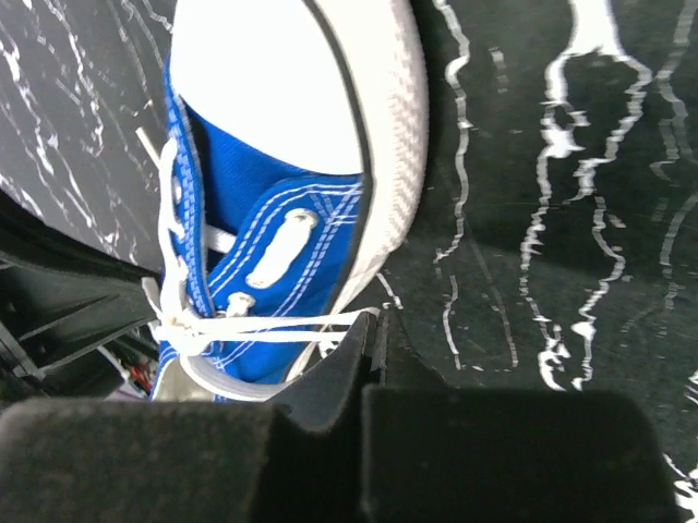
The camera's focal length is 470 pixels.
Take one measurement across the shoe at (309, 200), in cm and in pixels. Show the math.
Physical span ≈ 9.0 cm
Edge pixels: (160, 196), (416, 204)
Span in pixels = sqrt((416 - 160)^2 + (204 - 196)^2) = 256 px
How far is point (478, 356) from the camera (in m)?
0.206
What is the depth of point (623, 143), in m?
0.124
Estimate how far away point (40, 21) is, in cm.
23.0
